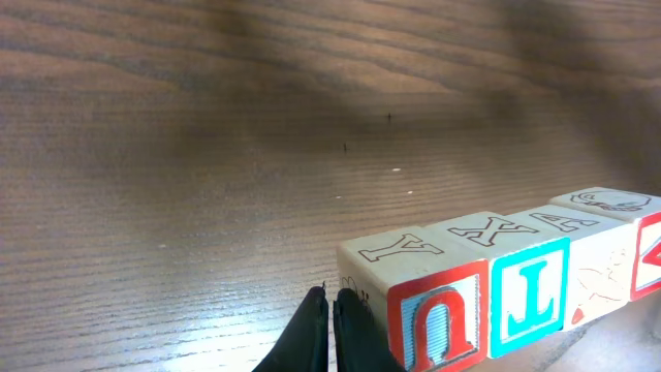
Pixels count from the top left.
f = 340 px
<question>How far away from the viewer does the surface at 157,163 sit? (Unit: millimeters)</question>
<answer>175 millimetres</answer>
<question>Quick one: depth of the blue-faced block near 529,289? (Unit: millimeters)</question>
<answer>89 millimetres</answer>
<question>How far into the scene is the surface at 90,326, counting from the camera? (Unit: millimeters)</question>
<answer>161 millimetres</answer>
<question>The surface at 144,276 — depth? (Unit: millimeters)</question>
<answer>170 millimetres</answer>
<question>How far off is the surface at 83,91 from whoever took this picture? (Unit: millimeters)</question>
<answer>166 millimetres</answer>
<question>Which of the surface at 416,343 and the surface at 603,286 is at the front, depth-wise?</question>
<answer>the surface at 416,343</answer>
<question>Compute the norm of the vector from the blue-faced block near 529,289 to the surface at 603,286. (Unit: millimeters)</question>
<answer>32 millimetres</answer>
